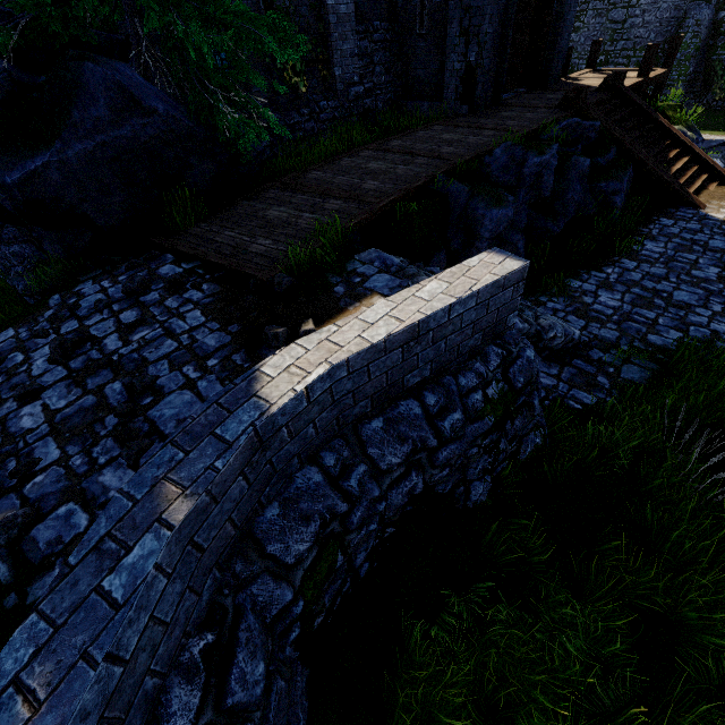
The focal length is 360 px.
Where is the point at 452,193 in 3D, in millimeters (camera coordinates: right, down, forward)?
(1805, -3394, 7266)

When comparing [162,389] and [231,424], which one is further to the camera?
[162,389]

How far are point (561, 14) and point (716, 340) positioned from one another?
12.8m

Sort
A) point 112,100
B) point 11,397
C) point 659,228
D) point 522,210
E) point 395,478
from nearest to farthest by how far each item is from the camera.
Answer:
point 395,478, point 11,397, point 112,100, point 522,210, point 659,228

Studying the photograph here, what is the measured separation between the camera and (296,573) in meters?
2.67

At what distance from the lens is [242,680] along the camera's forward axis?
2.10 meters

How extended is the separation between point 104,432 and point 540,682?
4.22 metres

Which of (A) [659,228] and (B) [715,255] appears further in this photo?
(A) [659,228]

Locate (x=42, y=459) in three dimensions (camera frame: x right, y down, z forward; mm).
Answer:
(-2650, 802, 3002)

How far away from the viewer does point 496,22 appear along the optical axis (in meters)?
10.5

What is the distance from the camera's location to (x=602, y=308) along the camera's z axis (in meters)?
7.01

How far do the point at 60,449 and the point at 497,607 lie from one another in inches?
169

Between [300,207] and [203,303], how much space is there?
9.93ft

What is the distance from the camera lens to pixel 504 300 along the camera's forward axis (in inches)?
142

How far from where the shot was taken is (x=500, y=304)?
11.7 ft

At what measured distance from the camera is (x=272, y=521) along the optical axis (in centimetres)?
259

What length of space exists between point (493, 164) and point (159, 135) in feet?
20.4

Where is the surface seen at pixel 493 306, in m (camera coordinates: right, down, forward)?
(1.27, -0.55, 3.53)

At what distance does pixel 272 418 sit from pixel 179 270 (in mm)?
3999

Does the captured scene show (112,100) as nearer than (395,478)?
No

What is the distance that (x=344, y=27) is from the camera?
1025 centimetres

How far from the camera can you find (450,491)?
387 cm

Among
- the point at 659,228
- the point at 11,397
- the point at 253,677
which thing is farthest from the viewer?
the point at 659,228
